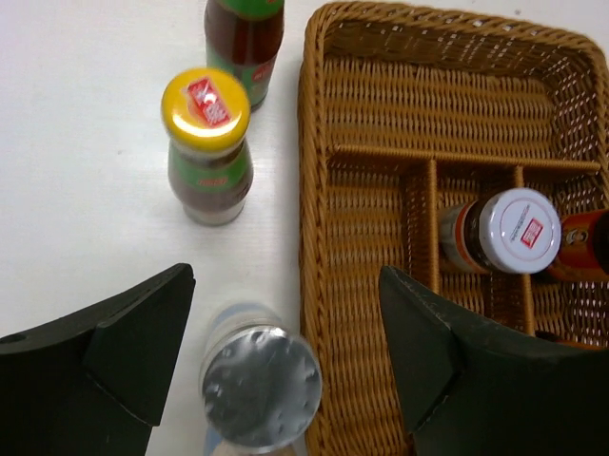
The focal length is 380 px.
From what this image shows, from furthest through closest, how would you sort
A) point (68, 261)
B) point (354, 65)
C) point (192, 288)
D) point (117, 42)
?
point (354, 65), point (117, 42), point (68, 261), point (192, 288)

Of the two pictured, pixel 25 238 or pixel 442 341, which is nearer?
pixel 442 341

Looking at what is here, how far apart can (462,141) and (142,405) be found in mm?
369

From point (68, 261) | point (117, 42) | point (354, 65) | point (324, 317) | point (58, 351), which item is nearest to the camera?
point (58, 351)

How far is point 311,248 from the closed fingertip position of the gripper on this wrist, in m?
0.12

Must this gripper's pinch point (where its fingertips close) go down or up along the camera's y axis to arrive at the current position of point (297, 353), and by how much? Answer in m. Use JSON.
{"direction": "down", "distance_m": 0.041}

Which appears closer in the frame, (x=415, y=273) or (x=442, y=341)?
(x=442, y=341)

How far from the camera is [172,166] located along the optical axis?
0.634 ft

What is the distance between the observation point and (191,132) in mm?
138

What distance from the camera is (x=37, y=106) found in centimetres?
30.1

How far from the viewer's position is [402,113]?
360 mm

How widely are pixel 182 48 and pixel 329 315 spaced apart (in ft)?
0.89

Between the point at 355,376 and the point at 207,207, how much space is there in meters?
0.20

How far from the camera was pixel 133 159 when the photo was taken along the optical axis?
0.31m

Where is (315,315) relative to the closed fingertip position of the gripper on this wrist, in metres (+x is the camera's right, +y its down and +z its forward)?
(0.018, 0.044, 0.120)

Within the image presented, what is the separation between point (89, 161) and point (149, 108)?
0.219 ft

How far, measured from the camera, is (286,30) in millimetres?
352

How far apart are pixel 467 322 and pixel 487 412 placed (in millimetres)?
26

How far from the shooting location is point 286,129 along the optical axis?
0.34 metres

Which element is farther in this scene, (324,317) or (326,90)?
(326,90)

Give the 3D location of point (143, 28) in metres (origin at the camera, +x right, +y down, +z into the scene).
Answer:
(-0.135, -0.179, 0.324)

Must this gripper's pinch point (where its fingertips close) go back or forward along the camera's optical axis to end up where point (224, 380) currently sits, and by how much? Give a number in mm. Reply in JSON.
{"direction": "forward", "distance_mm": 20}

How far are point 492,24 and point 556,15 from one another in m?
0.16

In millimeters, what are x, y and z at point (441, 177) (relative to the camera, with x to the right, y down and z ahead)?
(137, -52, 355)

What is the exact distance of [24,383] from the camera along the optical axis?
6.0cm

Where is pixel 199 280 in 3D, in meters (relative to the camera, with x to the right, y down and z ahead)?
(-0.082, 0.041, 0.314)

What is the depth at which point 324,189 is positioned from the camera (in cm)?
28.2
